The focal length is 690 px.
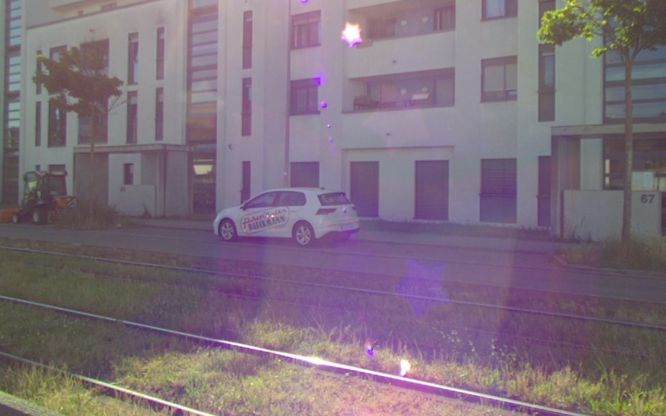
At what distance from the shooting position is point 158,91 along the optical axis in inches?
1262

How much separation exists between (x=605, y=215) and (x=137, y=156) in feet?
74.9

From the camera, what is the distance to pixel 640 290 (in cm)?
970

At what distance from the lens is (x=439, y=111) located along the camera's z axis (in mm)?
24995

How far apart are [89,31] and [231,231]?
2102 centimetres

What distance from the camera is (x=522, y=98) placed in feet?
71.2

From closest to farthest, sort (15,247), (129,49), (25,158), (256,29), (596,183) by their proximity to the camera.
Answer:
(15,247)
(596,183)
(256,29)
(129,49)
(25,158)

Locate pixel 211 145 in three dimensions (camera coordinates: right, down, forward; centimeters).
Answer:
(-580, -292, 3261)

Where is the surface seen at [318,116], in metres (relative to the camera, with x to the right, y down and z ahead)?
(-0.58, -3.71, 28.46)

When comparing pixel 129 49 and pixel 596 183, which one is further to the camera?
pixel 129 49

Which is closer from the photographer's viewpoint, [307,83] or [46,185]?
[46,185]

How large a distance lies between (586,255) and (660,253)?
1.38 metres

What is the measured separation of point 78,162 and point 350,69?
41.8 ft

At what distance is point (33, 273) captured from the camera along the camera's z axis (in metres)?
10.5

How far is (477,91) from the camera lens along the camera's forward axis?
79.1 feet

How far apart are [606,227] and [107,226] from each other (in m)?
15.6

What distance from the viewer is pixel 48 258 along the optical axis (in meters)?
12.8

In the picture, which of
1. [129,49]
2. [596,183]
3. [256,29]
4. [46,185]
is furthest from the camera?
[129,49]

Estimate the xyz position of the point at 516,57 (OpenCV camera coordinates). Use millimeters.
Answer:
(6258, -5016, 23251)

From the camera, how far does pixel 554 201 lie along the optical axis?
2117cm

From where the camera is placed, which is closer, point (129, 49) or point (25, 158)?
point (129, 49)

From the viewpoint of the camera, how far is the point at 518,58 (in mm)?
21712

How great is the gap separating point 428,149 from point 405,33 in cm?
524
